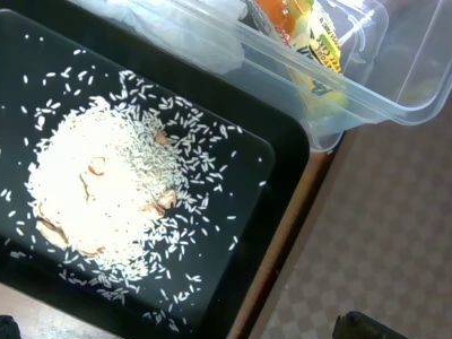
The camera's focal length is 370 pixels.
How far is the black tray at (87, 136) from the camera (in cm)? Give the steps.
Actual span ≈ 19.5 cm
Opposite edges: (17, 287), (134, 36)
Span in the image = √((134 − 17)² + (287 − 36)²) = 277 px
Distance from the camera = focal length × actual span / span in the image = 370 × 19.5 / 277 = 26.0 cm
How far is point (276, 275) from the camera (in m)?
0.295
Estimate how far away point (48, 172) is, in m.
0.276
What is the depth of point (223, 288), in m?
0.283
